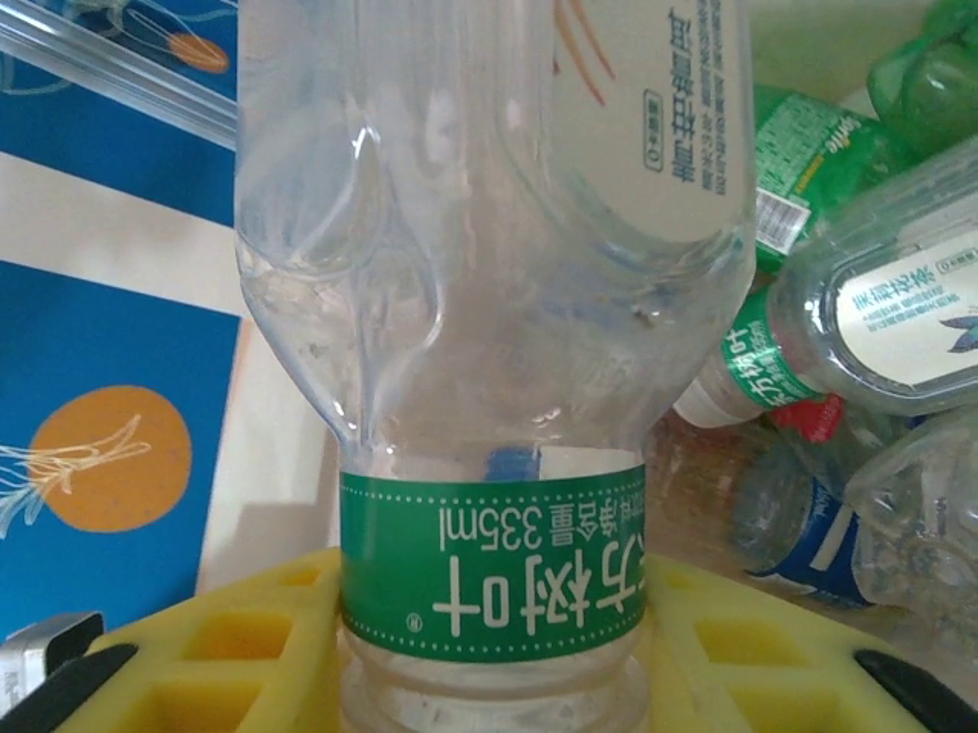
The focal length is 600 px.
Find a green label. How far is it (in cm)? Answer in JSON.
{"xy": [521, 571], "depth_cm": 6.3}
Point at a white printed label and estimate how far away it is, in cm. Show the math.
Pixel: (908, 313)
Endpoints: (900, 260), (946, 375)
Span in pixels = √((946 - 900)² + (375 - 260)²) = 124 px
Actual span ≈ 3.0 cm
Distance = focal length × actual span / span in pixels = 600 × 3.0 / 124 = 14.5 cm
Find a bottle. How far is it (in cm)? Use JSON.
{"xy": [864, 319], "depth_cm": 15.0}
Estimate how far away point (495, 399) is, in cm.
7.0
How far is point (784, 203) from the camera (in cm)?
19.9
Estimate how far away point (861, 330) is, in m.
0.15
